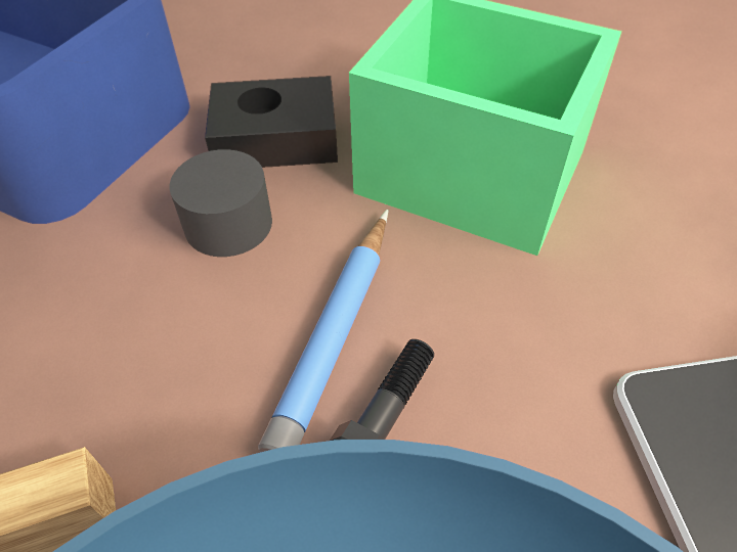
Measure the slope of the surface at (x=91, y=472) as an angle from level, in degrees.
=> Roughly 89°
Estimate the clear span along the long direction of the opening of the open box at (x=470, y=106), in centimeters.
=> Roughly 7.9 cm
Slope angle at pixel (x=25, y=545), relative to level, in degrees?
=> Roughly 90°
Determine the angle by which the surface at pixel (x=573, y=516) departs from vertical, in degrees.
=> Roughly 5°
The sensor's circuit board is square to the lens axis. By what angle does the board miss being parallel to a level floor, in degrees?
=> Roughly 39°
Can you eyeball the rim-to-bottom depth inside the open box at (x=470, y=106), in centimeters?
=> Roughly 6.1 cm
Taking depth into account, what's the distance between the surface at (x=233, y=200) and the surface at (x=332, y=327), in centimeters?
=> Roughly 7.1 cm
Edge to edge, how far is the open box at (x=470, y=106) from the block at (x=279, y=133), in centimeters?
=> Roughly 1.8 cm
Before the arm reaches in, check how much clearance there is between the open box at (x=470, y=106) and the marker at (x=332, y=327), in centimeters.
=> Roughly 0.9 cm
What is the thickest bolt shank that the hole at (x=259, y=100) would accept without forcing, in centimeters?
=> Roughly 2.3 cm
